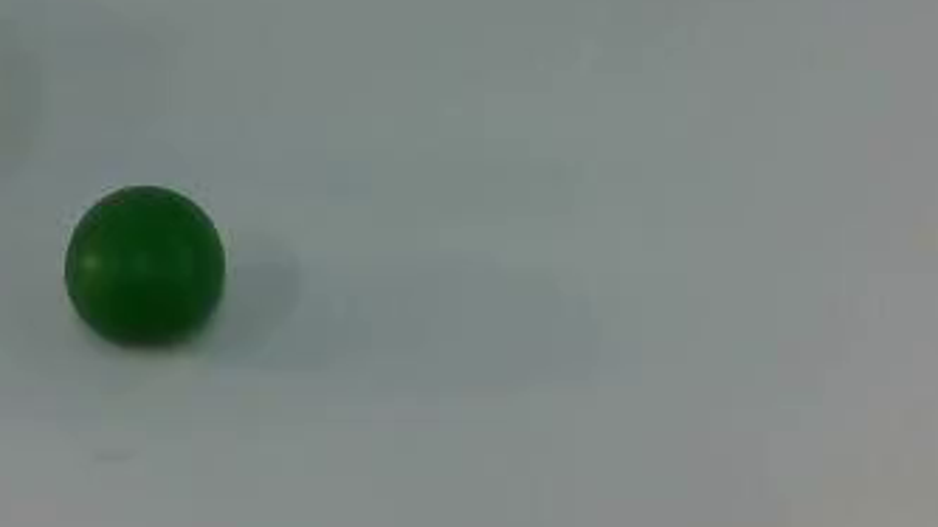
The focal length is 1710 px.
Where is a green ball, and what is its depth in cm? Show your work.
Pixel: (145, 257)
Edge pixels: (145, 187), (145, 345)
Apparent size = 345 − 187 = 158 px
True size ≈ 4.2 cm
Distance = focal length × true size ÷ apparent size = 1710 × 4.2 ÷ 158 = 45.5 cm
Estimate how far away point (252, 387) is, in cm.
46.1
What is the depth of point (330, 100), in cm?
52.8
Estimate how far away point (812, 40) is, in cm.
53.8
